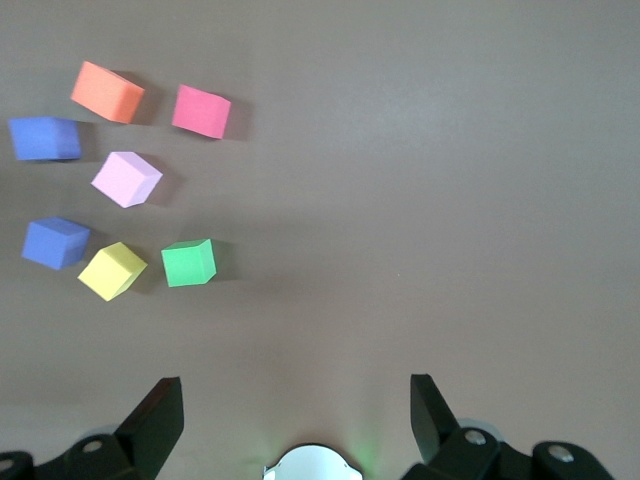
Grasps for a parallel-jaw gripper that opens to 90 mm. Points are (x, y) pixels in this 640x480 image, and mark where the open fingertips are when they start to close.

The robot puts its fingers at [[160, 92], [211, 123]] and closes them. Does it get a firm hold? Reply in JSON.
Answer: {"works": false, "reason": "finger_hits_object"}

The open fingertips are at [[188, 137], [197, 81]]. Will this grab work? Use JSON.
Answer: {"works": true}

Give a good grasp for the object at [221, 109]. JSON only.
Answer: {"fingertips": [[198, 136], [208, 89]]}

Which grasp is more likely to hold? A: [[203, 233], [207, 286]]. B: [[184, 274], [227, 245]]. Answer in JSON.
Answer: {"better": "A", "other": "finger_hits_object"}

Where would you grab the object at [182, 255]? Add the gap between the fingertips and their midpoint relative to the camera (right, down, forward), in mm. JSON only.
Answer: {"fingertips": [[186, 234], [195, 287]], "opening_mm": 89, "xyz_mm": [-214, 32, 631]}

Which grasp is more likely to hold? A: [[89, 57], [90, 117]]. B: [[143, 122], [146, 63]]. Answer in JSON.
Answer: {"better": "A", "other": "slips"}

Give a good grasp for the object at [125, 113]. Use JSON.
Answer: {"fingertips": [[96, 118], [122, 66]]}

